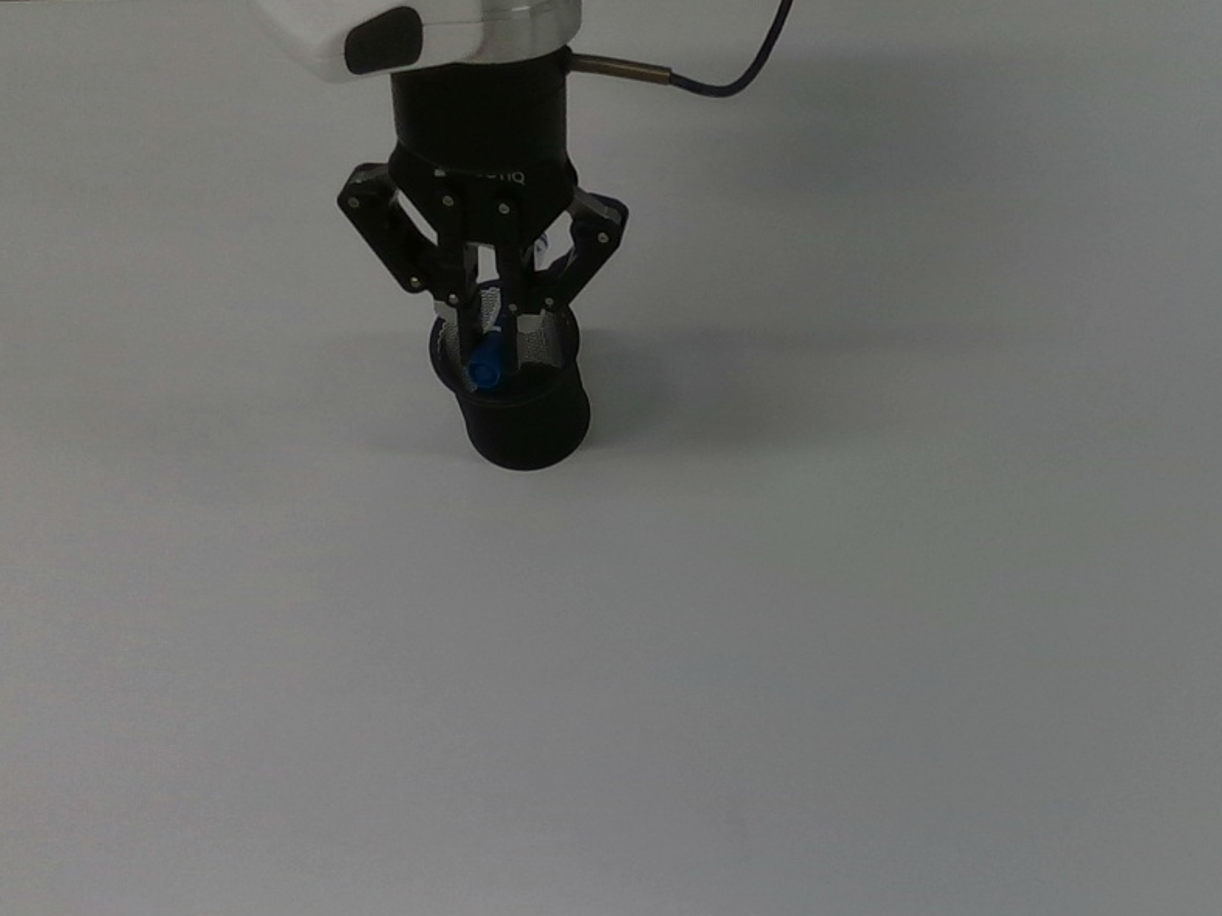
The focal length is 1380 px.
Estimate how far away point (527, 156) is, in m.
0.597
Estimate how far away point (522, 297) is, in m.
0.667
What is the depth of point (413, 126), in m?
0.588
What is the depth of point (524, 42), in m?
0.554
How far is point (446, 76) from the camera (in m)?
0.565
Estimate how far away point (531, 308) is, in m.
0.677
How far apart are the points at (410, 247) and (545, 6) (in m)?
0.170
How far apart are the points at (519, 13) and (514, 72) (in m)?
0.034
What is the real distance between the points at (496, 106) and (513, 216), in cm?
6.3
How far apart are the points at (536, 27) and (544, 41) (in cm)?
0.8
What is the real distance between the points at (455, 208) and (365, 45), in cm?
11.4
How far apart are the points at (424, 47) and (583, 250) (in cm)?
13.3
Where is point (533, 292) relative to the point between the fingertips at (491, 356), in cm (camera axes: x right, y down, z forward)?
2.9, -2.7, -3.7
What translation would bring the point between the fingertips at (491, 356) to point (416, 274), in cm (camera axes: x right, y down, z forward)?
-2.5, -3.5, -4.6
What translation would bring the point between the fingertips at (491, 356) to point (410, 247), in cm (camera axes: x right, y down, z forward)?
-3.2, -5.0, -3.4
